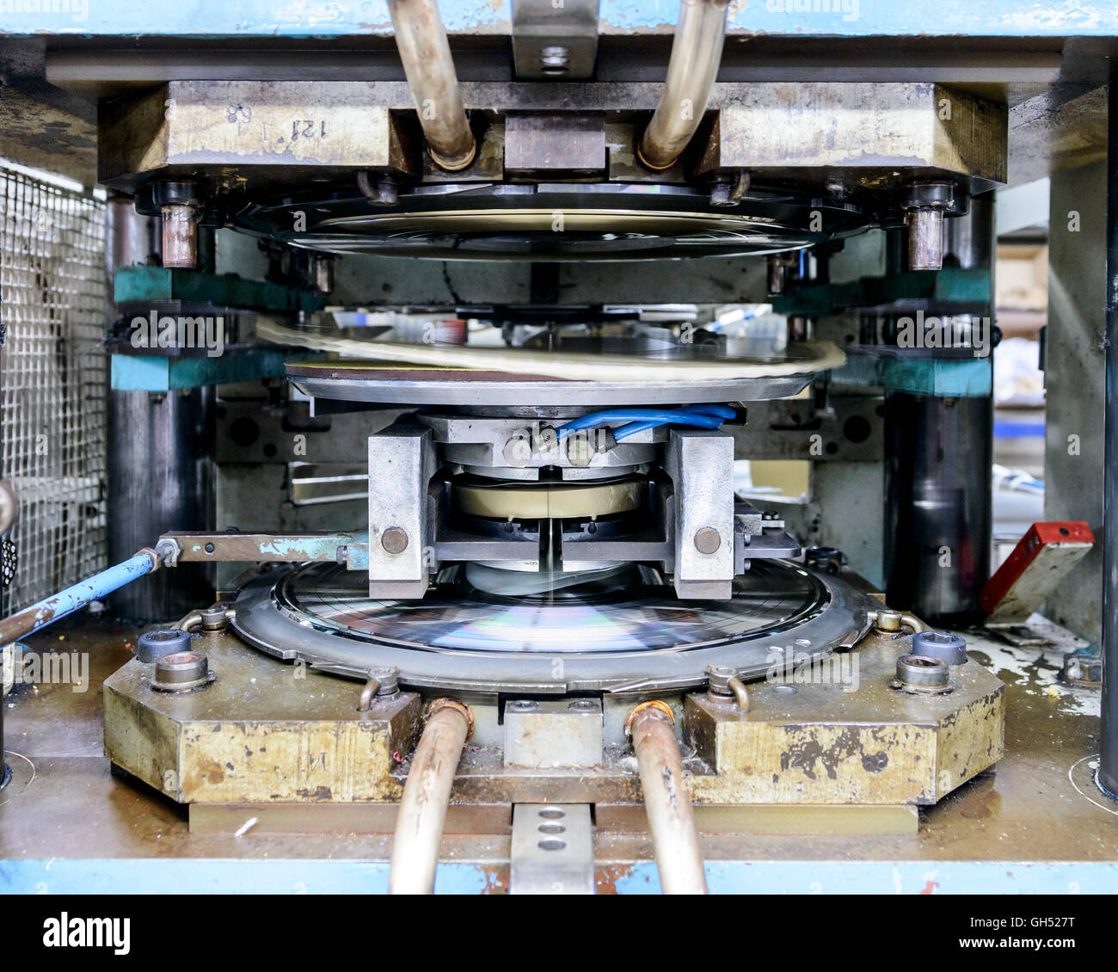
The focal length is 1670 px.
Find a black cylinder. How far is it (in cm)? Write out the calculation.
Pixel: (938, 503)
Edges: (938, 398), (938, 622)
Size in the image = 622 - 398 = 224 px
Actual size ~ 15.9 cm
Depth = focal length * actual size / size in the image = 1670 * 15.9 / 224 = 118.5 cm
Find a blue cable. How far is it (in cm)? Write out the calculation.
Pixel: (649, 418)
Edges: (555, 429), (734, 412)
Size in the image = sqrt((734 - 555)**2 + (429 - 412)**2) = 180 px
Actual size ~ 10.1 cm
Depth = focal length * actual size / size in the image = 1670 * 10.1 / 180 = 93.7 cm
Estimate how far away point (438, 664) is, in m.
0.889
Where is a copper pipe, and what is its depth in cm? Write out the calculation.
Pixel: (428, 797)
Edges: (403, 894), (453, 699)
Size in the image = sqrt((453 - 403)**2 + (894 - 699)**2) = 201 px
Actual size ~ 9.1 cm
Depth = focal length * actual size / size in the image = 1670 * 9.1 / 201 = 75.6 cm
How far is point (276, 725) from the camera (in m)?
0.829
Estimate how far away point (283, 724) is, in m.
0.829
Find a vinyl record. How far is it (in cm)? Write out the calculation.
Pixel: (552, 611)
Edges: (289, 611), (816, 611)
Size in the image = 816 - 289 = 527 px
Actual size ~ 30.6 cm
Depth = focal length * actual size / size in the image = 1670 * 30.6 / 527 = 97.0 cm
